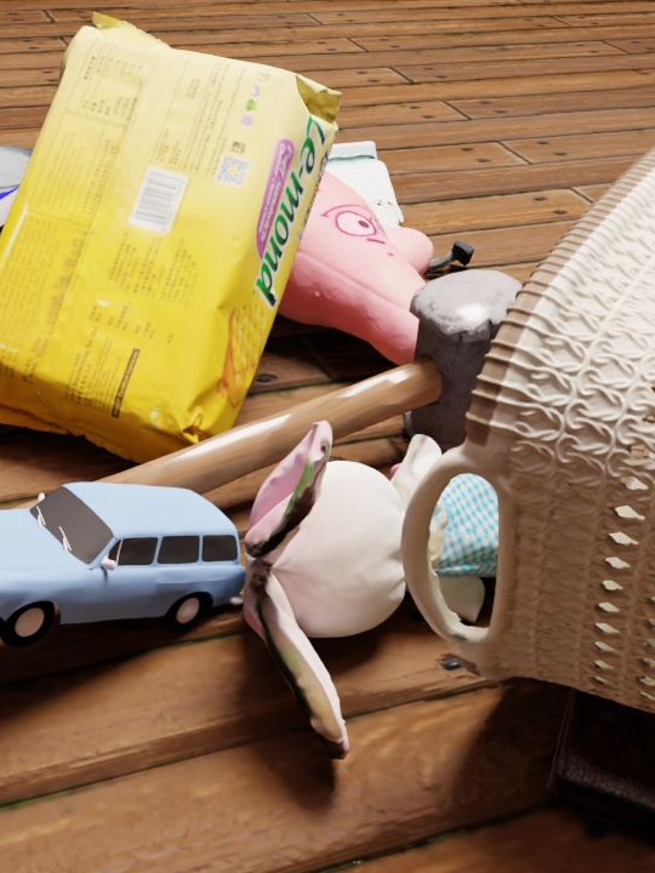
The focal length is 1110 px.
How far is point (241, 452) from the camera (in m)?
0.534
